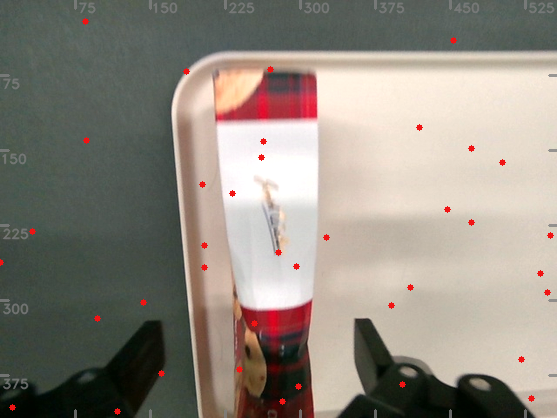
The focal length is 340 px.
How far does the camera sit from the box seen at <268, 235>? About 131 mm.
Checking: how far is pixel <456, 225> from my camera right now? The camera is 233 mm from pixel <456, 225>.
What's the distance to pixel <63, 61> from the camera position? That's 187 mm.
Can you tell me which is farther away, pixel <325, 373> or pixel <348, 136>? Pixel <325, 373>, it's more distant.
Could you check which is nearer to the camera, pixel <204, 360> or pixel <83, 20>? Should be pixel <83, 20>.
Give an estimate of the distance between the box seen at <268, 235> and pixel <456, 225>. approx 163 mm
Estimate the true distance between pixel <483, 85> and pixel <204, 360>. That's roughly 256 mm.
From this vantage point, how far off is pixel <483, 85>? Depth: 215 mm.
